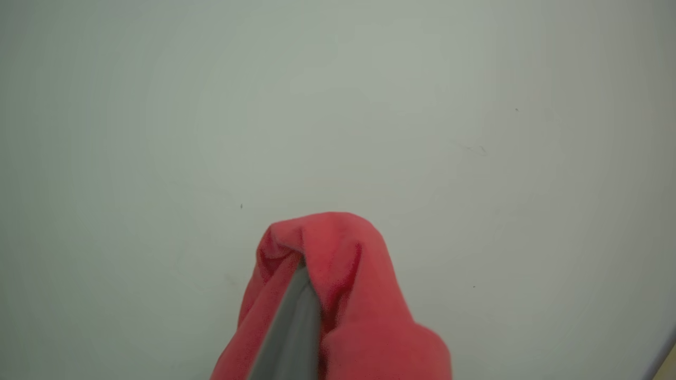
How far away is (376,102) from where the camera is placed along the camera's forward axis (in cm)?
45.8

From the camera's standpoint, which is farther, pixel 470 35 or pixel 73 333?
pixel 73 333

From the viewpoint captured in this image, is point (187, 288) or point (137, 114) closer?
point (137, 114)

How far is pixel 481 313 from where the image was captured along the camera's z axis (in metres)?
0.562

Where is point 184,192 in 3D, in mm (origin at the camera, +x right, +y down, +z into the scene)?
(-281, -32, 467)

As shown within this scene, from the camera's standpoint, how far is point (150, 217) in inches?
18.58

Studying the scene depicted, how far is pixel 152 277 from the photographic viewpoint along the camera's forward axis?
0.494 meters

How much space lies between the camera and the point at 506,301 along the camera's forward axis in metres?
0.561

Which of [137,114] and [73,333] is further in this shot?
[73,333]

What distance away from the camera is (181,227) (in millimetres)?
480

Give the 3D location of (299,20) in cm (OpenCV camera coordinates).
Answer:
(-6.5, -31.4, 42.3)

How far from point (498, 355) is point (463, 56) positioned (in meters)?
0.645

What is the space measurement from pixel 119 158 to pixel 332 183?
0.381 meters

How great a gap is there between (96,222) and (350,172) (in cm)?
48.2

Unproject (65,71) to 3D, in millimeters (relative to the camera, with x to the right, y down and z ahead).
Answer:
(-463, -236, 411)

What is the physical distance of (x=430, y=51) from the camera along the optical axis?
0.442 meters

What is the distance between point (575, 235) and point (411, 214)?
36.1 centimetres

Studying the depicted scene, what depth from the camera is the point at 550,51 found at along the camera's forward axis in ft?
1.473

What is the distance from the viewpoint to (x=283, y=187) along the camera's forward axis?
0.479m

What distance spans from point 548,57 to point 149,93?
709mm

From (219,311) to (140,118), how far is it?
1.271ft
